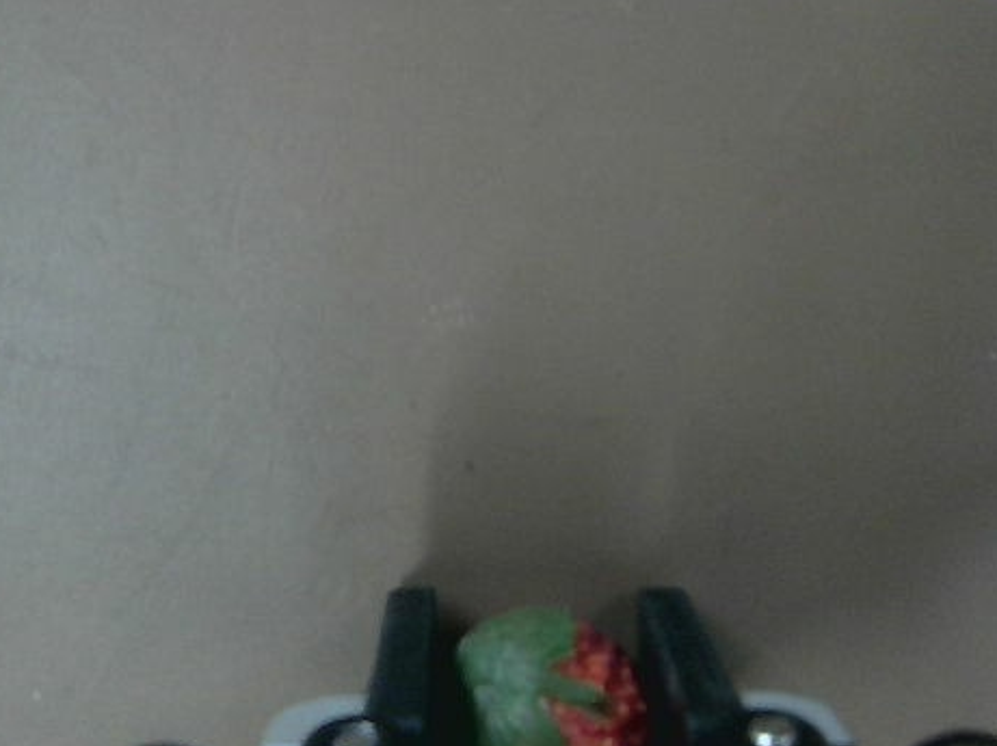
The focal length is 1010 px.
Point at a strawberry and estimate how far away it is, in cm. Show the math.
Location: (550, 682)
Endpoints: (474, 712), (643, 704)
Size in the image = sqrt((643 - 474)**2 + (712 - 704)**2) = 169 px
Actual size ~ 2.2 cm
Depth = focal length * actual size / size in the image = 1010 * 2.2 / 169 = 13.1 cm
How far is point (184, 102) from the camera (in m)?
0.135
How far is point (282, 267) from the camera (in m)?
0.139
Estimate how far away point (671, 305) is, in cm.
14.0
